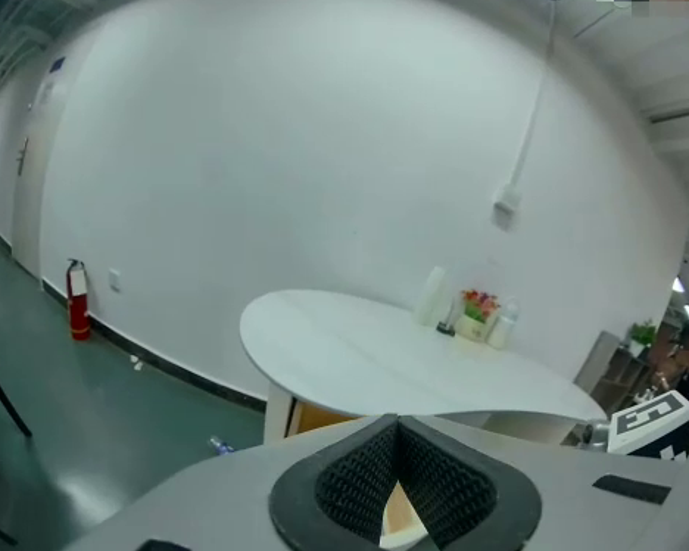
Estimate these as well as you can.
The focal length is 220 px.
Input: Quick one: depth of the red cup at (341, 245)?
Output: not in this picture
Input: how much farther is the table at (387, 351) compared to the surface at (448, 451)
Output: around 414 millimetres
